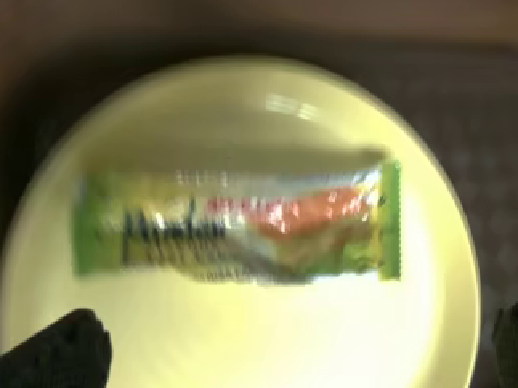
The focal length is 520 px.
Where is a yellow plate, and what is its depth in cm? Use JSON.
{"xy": [332, 359], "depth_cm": 21.6}
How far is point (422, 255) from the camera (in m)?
0.233
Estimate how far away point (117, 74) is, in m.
0.227
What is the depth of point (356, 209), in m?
0.230
